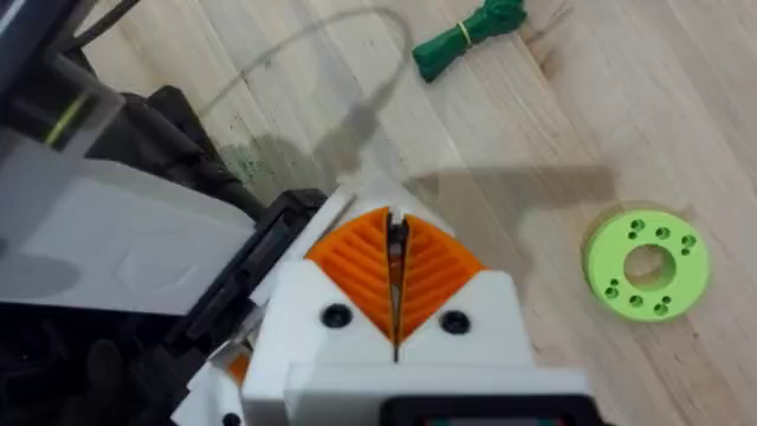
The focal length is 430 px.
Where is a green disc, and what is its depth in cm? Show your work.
Location: (655, 301)
Endpoints: (646, 210), (646, 321)
Apparent size = 321 - 210 = 111 px
Physical size: about 8.8 cm
Depth = focal length * physical size / apparent size = 430 * 8.8 / 111 = 34.1 cm
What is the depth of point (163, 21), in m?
0.414
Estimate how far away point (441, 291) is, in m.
0.158
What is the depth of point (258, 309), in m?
0.220
